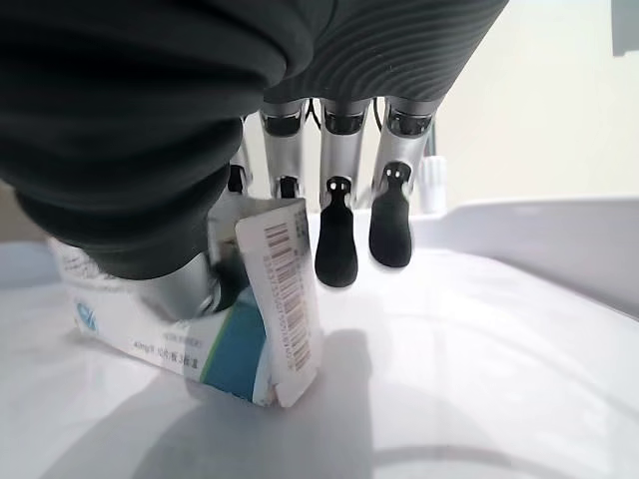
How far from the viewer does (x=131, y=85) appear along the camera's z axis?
0.114 feet

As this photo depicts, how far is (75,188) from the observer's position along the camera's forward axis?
0.038m

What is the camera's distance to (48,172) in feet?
0.123
